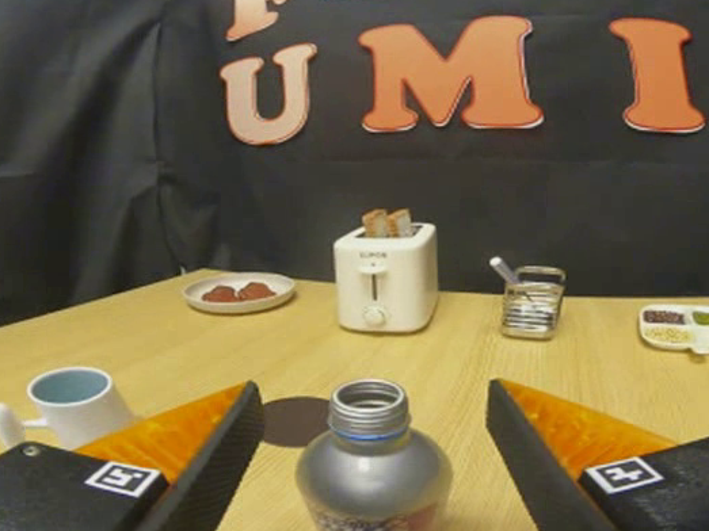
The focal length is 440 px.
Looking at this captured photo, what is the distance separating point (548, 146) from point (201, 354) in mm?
719

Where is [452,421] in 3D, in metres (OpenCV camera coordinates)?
(0.091, 0.172, 0.391)

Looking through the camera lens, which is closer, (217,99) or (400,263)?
(400,263)

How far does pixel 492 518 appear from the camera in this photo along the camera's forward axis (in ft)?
0.82

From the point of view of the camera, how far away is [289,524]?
0.850 feet

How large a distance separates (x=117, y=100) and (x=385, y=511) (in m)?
1.21

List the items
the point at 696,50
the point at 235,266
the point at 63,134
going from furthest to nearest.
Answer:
the point at 235,266
the point at 63,134
the point at 696,50

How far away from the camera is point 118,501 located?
63 millimetres

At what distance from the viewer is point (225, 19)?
3.303 ft

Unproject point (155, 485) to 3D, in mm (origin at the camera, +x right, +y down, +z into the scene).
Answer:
(-40, 52, 72)

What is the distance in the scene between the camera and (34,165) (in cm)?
81.2

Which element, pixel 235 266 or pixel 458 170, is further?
pixel 235 266

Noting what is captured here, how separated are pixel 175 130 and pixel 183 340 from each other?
2.443ft

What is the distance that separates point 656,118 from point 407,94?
0.51m

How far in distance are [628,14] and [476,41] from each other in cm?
32.4

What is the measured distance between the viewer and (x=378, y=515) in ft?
0.55

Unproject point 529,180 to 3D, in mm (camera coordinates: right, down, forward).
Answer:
(333, -182, 785)

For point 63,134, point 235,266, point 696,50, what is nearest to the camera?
point 696,50

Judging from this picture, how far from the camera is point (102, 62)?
0.91 m

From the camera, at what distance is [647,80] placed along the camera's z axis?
0.62 m

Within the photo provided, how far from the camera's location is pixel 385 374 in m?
0.51

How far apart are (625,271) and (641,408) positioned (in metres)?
0.48

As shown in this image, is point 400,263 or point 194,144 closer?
point 400,263
